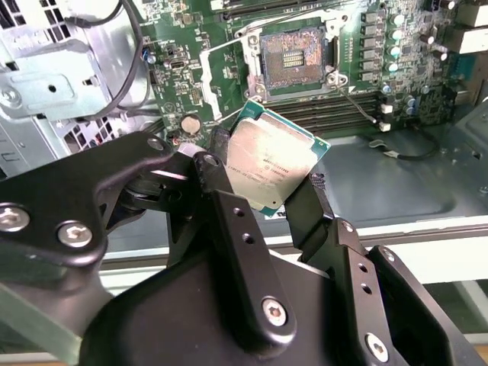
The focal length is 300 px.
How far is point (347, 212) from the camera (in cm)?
24.3
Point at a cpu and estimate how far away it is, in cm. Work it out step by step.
Position in the image: (268, 162)
Endpoints: (228, 139), (301, 182)
Size in the image = √((301 − 228)² + (182 − 139)²) = 85 px
True size ≈ 4.3 cm
Distance from the camera = focal length × true size / size in the image = 300 × 4.3 / 85 = 15.2 cm
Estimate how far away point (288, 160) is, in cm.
14.5
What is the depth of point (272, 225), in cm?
23.9
